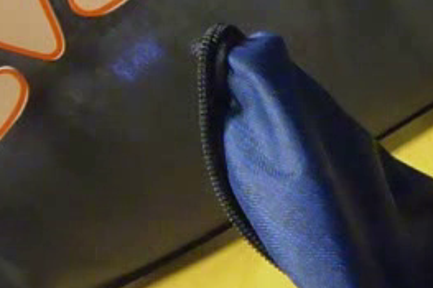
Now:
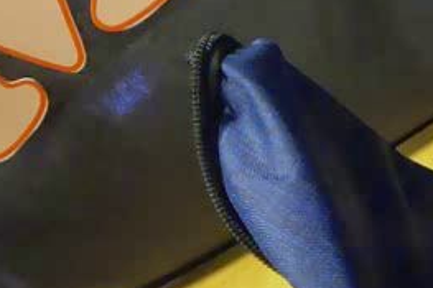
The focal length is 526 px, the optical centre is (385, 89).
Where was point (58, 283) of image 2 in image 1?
[50, 269]
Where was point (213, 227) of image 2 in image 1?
[207, 215]
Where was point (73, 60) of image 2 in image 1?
[52, 47]
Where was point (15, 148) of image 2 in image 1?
out of view
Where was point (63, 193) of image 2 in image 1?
[51, 181]
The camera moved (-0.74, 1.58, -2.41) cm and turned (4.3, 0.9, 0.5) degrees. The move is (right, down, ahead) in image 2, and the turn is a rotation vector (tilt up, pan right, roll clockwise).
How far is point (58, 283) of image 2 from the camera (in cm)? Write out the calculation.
Same point in image 1: (50, 269)
Lens distortion: too large to triangulate
Depth by eye ~ 43.3 cm
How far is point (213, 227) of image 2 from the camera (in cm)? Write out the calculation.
Same point in image 1: (207, 215)
Lens distortion: too large to triangulate
Depth by eye ~ 43.2 cm
